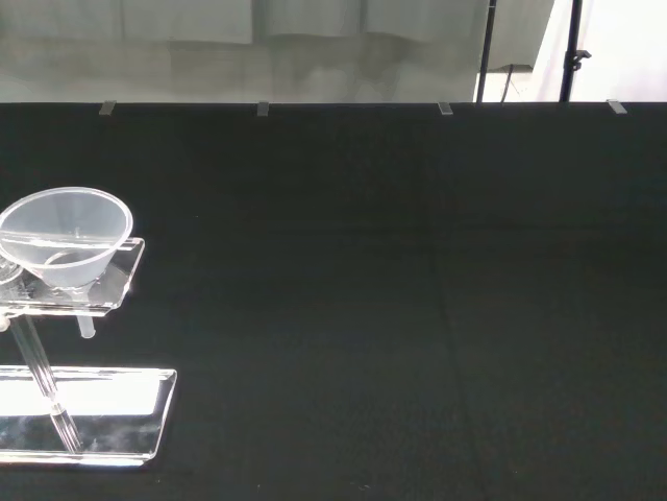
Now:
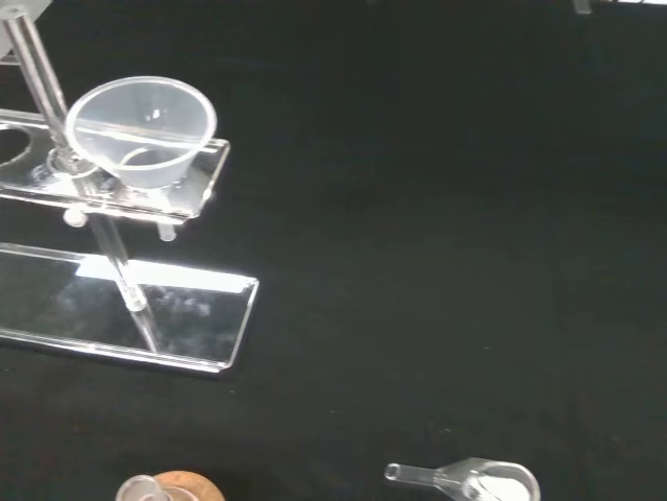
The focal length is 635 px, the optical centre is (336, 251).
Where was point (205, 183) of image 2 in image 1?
[124, 278]
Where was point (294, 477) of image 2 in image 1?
out of view
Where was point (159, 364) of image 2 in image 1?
[82, 464]
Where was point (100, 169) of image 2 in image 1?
[23, 271]
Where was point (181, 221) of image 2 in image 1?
[102, 313]
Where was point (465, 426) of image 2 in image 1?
[381, 485]
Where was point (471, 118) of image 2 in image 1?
[363, 211]
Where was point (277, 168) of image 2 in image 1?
[189, 268]
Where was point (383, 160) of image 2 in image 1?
[287, 253]
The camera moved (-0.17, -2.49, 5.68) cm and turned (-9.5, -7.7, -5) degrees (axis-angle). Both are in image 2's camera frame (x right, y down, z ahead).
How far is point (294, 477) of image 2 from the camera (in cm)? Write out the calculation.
Same point in image 1: out of view, so can't triangulate
Depth: about 47.2 cm
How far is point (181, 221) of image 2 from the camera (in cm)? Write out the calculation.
Same point in image 1: (102, 313)
Lens distortion: small
Corrected for the turn = (102, 313) rotated by (9.5, 7.7, 5) degrees = (195, 191)
Disparity in y = 191 - 221 = -30 px
Pixels from centre = 191 - 251 = -60 px
Depth = (focal length * move down - pixels from centre * move ahead) / disparity = (635 * (-2.49) - (-60) * 5.68) / (-30) = (-1581.15 - (-340.8)) / (-30) = -1240.35 / (-30) = 41.3 cm
